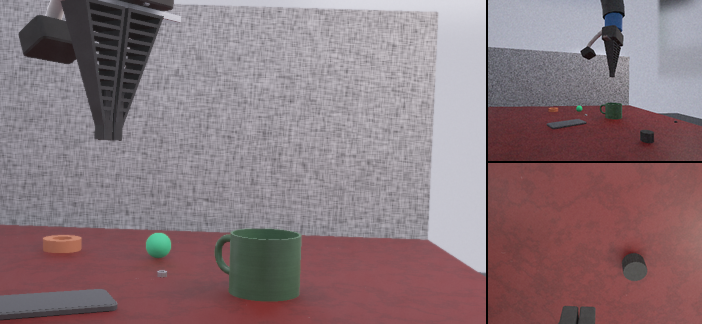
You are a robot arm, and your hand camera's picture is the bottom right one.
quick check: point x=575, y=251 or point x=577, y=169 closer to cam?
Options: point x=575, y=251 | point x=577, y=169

point x=577, y=169

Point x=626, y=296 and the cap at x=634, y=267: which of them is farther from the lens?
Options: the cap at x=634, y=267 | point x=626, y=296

point x=626, y=296

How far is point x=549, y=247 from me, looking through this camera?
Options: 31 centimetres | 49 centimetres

31 centimetres

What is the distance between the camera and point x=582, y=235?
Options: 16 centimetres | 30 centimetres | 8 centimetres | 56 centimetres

30 centimetres

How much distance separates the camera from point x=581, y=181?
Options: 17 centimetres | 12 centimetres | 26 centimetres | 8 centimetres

26 centimetres

